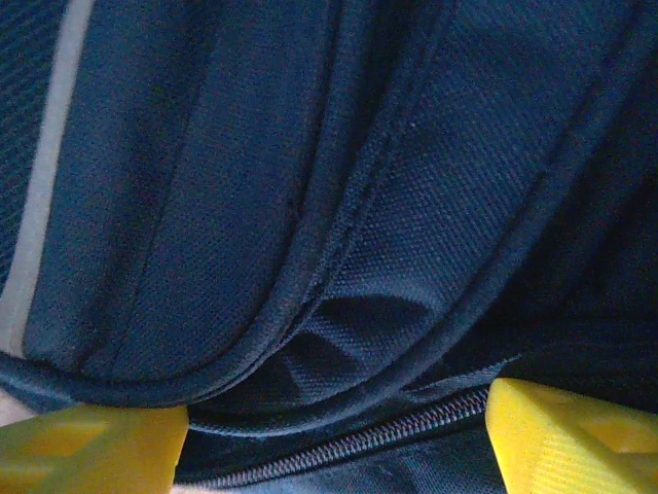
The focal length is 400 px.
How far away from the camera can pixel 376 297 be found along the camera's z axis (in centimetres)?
8.5

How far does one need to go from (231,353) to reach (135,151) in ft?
0.14

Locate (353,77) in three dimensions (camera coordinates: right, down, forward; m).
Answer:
(0.004, -0.030, 0.070)

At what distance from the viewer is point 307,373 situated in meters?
0.09

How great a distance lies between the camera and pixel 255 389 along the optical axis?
3.65 inches

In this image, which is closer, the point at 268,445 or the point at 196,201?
the point at 196,201

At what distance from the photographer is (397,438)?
95mm

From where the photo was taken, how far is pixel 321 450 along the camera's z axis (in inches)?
3.82

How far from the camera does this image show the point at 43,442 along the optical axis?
0.226 ft

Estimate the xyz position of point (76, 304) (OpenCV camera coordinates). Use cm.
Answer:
(-5.2, 1.1, 8.2)

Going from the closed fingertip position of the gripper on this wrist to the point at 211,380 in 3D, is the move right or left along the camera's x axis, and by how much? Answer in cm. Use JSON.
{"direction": "left", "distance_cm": 2.6}

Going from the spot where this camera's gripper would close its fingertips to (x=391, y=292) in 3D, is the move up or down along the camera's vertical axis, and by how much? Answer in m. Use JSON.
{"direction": "up", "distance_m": 0.026}

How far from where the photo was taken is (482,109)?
7.0 centimetres

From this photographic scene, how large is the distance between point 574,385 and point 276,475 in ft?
0.24

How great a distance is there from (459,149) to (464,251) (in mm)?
19

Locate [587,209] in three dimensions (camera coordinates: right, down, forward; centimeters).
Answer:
(5.0, -0.8, 7.7)

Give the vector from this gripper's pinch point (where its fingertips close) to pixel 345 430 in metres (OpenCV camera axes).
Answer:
(0.002, 0.008, 0.003)

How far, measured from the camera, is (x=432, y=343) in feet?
0.27

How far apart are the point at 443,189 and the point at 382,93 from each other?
0.02 meters

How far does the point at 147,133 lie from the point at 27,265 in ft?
0.12

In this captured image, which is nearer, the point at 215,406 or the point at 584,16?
the point at 584,16

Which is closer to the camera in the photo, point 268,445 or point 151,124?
point 151,124

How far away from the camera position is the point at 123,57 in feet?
0.23

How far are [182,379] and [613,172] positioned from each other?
93mm

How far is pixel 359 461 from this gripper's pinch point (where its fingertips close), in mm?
20
